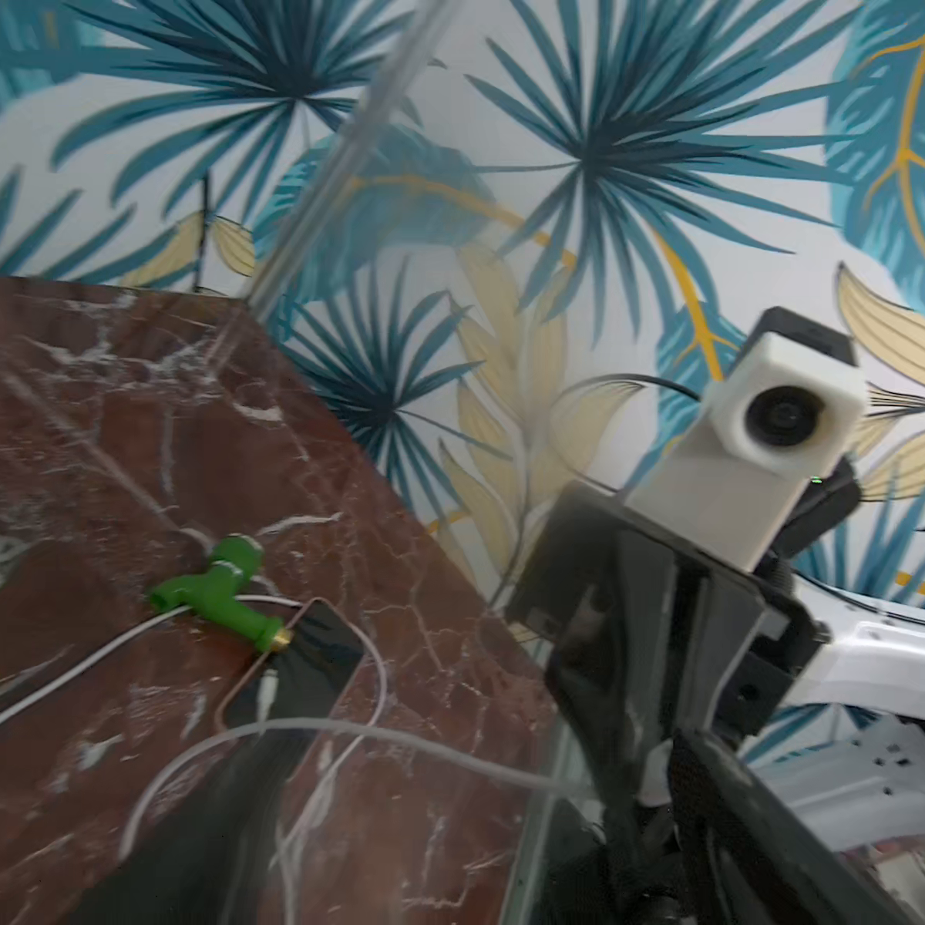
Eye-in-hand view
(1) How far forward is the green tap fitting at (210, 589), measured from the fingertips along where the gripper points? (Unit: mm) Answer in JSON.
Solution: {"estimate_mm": 261}
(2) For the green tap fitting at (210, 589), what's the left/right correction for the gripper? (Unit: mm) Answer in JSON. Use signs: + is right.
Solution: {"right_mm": -208}
